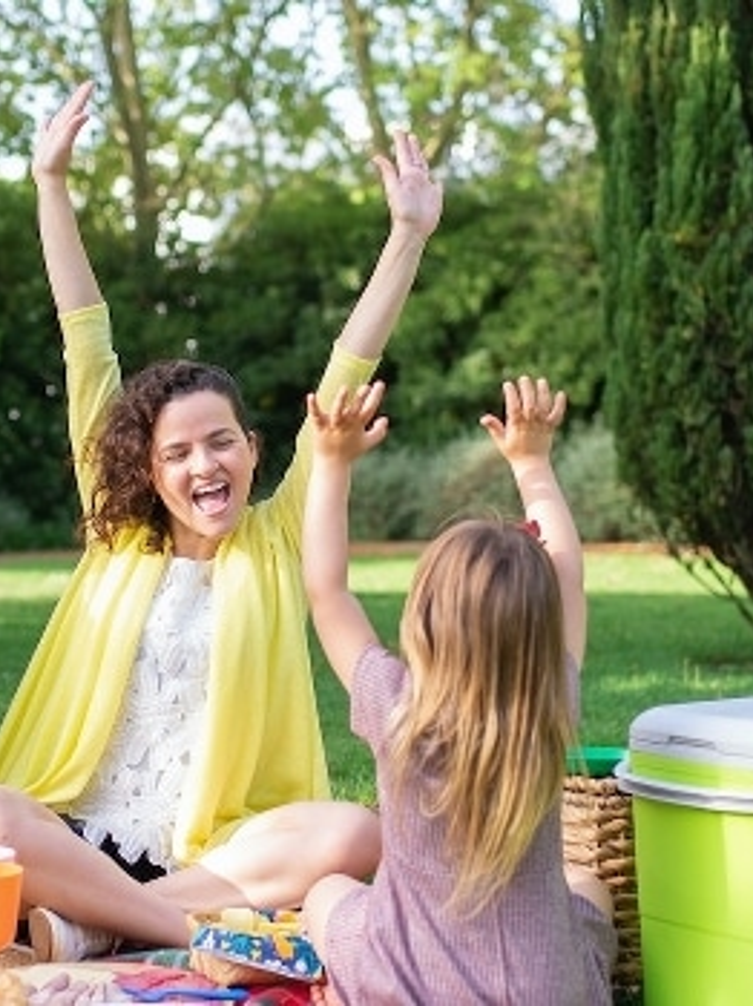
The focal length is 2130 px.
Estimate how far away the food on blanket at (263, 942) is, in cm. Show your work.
Edge pixels: (189, 948), (314, 946)
Physical size ≈ 22.4 cm
Size in pixels = √((314 − 189)² + (948 − 946)²) = 125 px
Depth = focal length × physical size / size in pixels = 2130 × 22.4 / 125 = 381.7 cm
